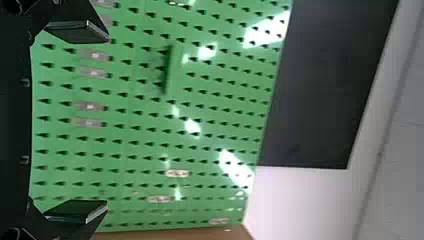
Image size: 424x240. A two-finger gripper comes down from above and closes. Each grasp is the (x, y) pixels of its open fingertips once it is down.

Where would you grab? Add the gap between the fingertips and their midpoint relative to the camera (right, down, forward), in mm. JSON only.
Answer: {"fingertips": [[164, 69], [179, 72]], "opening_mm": 46, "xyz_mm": [-124, -155, 650]}

